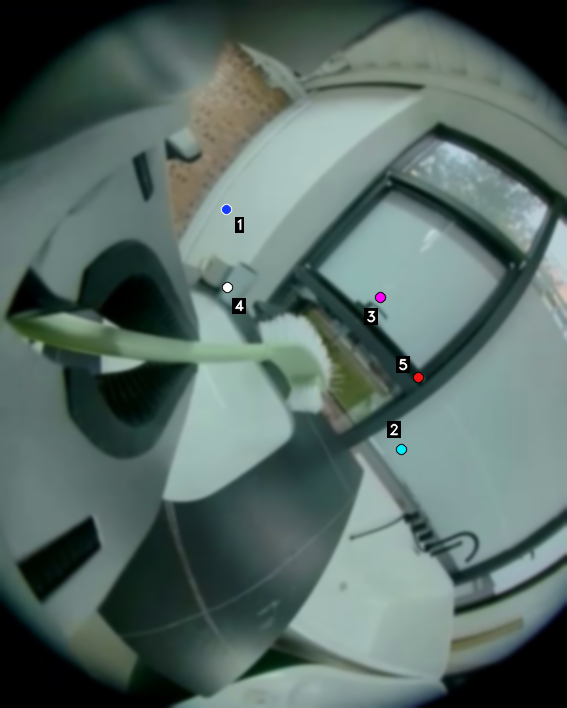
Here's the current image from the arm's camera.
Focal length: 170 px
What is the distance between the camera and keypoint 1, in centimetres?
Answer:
Roughly 111.9 cm from the viewpoint.
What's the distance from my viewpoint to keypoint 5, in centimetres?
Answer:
Roughly 72.9 cm from the viewpoint.
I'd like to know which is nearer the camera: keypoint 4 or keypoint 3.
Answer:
Keypoint 4 is closer.
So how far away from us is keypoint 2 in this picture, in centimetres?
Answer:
Roughly 81.2 cm from the viewpoint.
